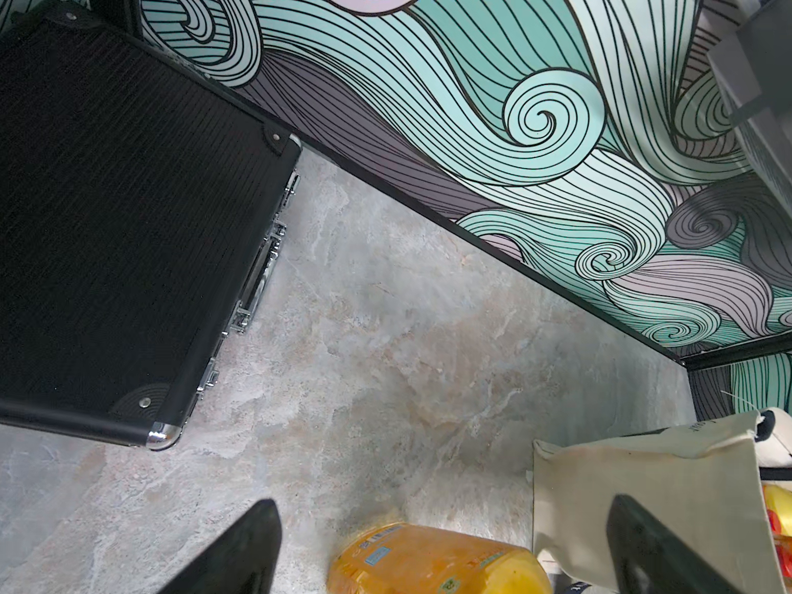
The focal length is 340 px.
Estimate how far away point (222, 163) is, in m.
0.311
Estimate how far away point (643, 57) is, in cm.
35.8
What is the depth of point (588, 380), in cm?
61.8
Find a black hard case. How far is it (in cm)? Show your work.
Location: (93, 213)
Edge pixels: (73, 436), (143, 42)
Size in the image = sqrt((143 - 73)^2 + (436 - 42)^2) = 400 px
True size ≈ 31.0 cm
Distance = focal length * true size / size in the image = 340 * 31.0 / 400 = 26.4 cm
